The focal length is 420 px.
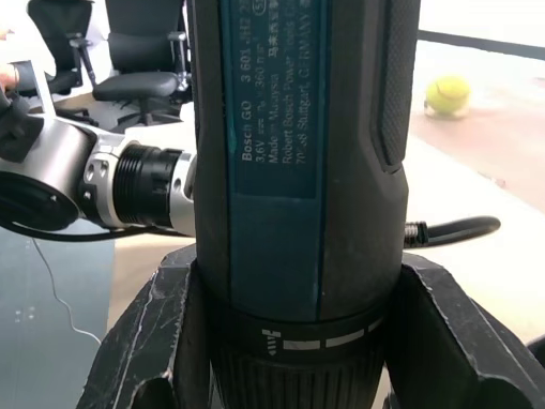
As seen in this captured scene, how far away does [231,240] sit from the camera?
7.0cm

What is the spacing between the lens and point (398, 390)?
8.2 centimetres

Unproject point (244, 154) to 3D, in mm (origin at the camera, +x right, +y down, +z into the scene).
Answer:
(-4, -8, 65)

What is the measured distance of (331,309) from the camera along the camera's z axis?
7.0 centimetres

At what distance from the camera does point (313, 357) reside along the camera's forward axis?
0.07 m

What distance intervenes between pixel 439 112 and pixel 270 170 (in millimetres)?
619

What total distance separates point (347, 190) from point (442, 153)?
0.49 meters

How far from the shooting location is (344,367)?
0.08 meters

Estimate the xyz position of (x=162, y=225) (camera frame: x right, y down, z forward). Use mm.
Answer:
(-72, 13, 272)

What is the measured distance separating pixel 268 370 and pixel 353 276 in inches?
0.97

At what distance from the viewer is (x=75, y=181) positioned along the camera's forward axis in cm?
26.5

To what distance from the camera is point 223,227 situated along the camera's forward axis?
0.229 feet

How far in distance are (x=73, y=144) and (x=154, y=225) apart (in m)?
0.07

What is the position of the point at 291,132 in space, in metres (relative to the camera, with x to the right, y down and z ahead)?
(0.003, -0.011, 0.062)

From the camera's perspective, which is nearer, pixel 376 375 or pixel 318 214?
pixel 318 214

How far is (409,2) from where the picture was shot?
0.199ft

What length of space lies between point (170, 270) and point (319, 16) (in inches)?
1.95

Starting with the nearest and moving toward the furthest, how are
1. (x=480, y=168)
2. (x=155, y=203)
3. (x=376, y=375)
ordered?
(x=376, y=375) < (x=155, y=203) < (x=480, y=168)

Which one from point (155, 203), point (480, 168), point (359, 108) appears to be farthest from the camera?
point (480, 168)

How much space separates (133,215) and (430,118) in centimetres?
50.8

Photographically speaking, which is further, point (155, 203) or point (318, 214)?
point (155, 203)

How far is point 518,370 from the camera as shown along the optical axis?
0.191 ft
